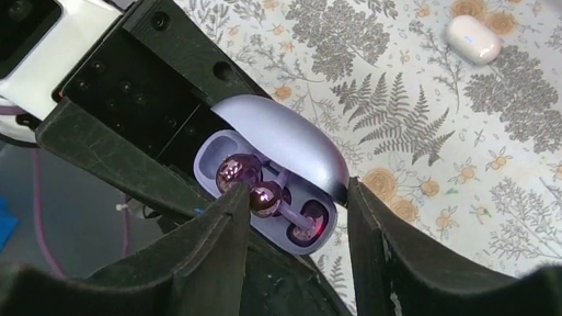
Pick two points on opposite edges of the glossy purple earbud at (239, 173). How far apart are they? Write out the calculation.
Real size ~ 1.8 cm
Opposite edges: (216, 173), (261, 173)
Size in the image = 261 - 216 = 45 px
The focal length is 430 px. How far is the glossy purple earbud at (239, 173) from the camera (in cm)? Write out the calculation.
Distance from the camera = focal length * real size / size in the image = 430 * 1.8 / 45 = 17.2 cm
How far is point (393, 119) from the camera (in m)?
0.512
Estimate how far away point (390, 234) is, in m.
0.096
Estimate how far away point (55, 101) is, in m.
0.188
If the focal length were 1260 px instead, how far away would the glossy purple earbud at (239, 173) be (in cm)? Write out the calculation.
Distance from the camera = focal length * real size / size in the image = 1260 * 1.8 / 45 = 50.4 cm
